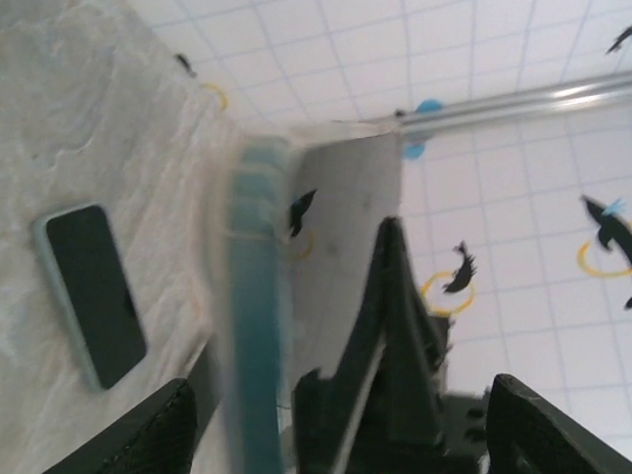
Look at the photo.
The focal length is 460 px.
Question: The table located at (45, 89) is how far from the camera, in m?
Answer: 0.372

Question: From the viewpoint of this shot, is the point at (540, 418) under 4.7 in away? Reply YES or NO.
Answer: YES

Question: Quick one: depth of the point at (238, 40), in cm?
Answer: 59.4

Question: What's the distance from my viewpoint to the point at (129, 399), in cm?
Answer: 41.3

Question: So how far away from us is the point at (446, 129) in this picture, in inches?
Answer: 30.1

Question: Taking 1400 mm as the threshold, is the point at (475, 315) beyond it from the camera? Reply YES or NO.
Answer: NO

